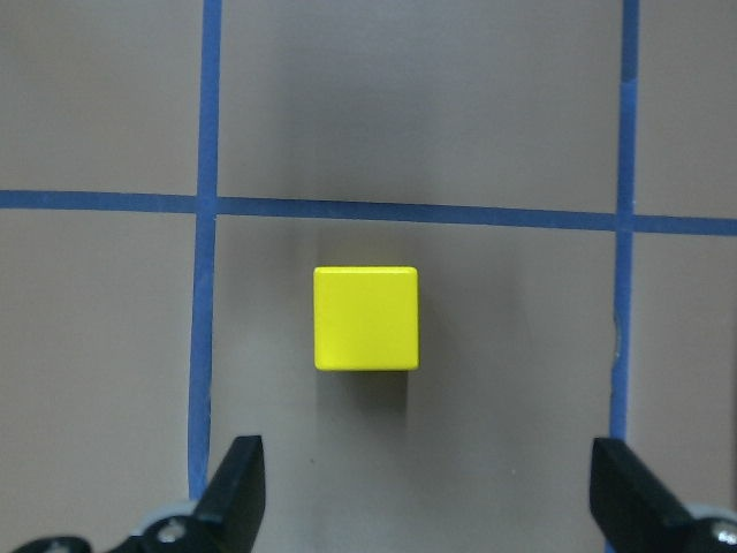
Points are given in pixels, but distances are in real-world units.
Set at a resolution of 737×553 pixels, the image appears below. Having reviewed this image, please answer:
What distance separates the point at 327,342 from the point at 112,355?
13.0cm

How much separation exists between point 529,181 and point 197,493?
10.09 inches

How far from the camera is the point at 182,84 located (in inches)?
11.68

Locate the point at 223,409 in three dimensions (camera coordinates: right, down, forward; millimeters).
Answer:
(-82, 73, 298)

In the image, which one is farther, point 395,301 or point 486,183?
point 486,183

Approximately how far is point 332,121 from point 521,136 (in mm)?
108

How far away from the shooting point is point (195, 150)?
29.7 centimetres

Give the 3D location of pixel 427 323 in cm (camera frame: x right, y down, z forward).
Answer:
(3.2, 2.5, 30.2)

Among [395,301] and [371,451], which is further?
[371,451]

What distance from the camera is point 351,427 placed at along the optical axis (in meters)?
0.301

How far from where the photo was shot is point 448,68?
0.303 metres

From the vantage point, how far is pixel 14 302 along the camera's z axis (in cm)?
29.2

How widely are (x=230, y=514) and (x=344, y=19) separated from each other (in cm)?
27.0

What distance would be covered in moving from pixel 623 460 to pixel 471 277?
17.8 cm

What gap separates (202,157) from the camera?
0.297 meters

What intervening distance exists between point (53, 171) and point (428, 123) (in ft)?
0.688

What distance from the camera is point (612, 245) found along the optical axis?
0.306 m

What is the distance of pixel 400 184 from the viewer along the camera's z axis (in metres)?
0.302

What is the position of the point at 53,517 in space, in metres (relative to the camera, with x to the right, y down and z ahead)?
(-0.175, 0.132, 0.293)

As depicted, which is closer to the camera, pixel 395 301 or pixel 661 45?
pixel 395 301

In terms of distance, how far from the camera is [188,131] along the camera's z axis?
29.7 centimetres
